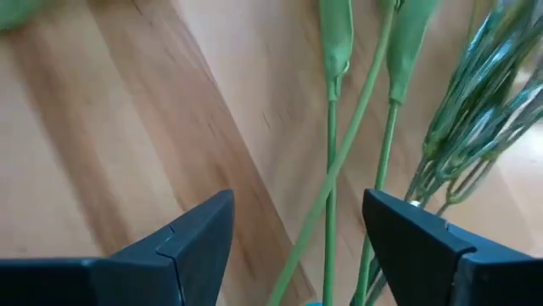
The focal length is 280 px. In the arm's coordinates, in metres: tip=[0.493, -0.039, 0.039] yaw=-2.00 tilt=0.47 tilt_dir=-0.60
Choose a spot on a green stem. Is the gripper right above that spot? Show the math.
Green stem: at (311, 218)
Going straight down, the gripper lands at: (288, 195)
Error right in the picture ~ 0.013 m
Error up in the picture ~ -0.012 m
Picture right, in the arm's axes = (cos(yaw), sin(yaw)) = (cos(-2.00), sin(-2.00)) = (-0.416, -0.909)
Picture up, in the arm's axes = (-sin(yaw), cos(yaw)) = (0.909, -0.416)
Move = error right * picture right + error up * picture up = 0.013 * (-0.416, -0.909) + (-0.012) * (0.909, -0.416) = (-0.016, -0.007) m
Target = tip + move = (0.493, -0.039) + (-0.016, -0.007) = (0.477, -0.046) m
Length of the move = sqrt((-0.016)**2 + (-0.007)**2) = 0.017 m
Lined up (within 0.02 m)? 0.017 < 0.02, so yes
